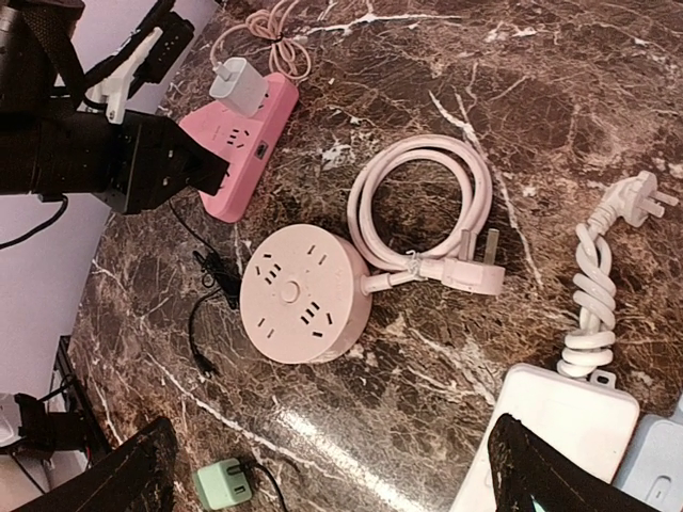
Q: If you faced the camera, which of your ears, right or left, would be nearer to the white power strip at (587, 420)?
A: Left.
Q: If things can only be pushed rightward in the camera's view, which of the white plug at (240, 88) or the white power strip should be pushed to widen the gap between them?
A: The white power strip.
Q: If a sonar at the camera pinged, whose echo would come back last, the white power strip or the white plug?
A: The white plug.
Q: If someone viewed this photo upside down, would the white power strip look higher than the white plug to them?
A: Yes.
Q: Sorting the white power strip and the white plug by pixel row counted from the top, smallest first, which ends up first in the list: the white plug or the white power strip?
A: The white plug.
Q: If you moved straight from the lens to each object at the same pace, which trip, to the white plug or the white power strip, would be slower?
A: The white plug.
